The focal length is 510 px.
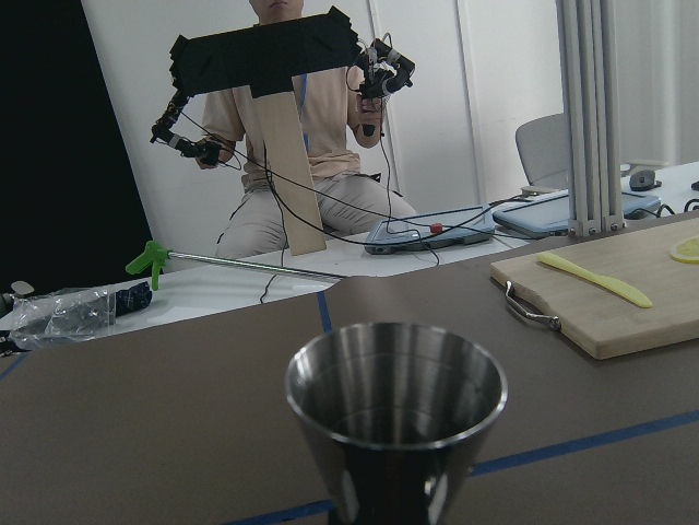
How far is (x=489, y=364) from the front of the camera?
226 millimetres

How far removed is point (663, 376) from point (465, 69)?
7.930 feet

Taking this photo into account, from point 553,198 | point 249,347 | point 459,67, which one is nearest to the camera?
point 249,347

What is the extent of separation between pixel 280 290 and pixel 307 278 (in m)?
0.079

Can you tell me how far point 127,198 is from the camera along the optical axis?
2.334 meters

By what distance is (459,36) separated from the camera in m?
2.482

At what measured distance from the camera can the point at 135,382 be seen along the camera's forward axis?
0.535 metres

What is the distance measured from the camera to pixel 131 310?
1.085m

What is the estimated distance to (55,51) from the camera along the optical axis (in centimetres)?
213.4

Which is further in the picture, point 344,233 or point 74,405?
point 344,233

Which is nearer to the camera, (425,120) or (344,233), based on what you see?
(344,233)

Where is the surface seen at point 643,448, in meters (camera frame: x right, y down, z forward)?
(0.183, 0.114, 0.315)

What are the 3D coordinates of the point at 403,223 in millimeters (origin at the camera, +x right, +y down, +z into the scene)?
(134, -104, 1272)

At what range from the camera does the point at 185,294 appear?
1149 millimetres

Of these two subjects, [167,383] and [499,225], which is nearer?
[167,383]

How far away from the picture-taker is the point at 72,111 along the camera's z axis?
2204mm

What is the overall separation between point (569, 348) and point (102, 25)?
2.453 metres

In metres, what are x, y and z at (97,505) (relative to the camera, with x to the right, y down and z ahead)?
(-0.179, 0.171, 0.359)

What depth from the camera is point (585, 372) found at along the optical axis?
1.325 ft

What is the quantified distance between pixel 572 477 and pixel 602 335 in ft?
0.507

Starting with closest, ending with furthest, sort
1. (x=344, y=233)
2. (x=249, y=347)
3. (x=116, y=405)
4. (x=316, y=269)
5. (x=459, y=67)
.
(x=116, y=405), (x=249, y=347), (x=316, y=269), (x=344, y=233), (x=459, y=67)

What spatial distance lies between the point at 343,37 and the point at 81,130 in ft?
5.166

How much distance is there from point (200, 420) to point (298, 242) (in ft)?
2.827
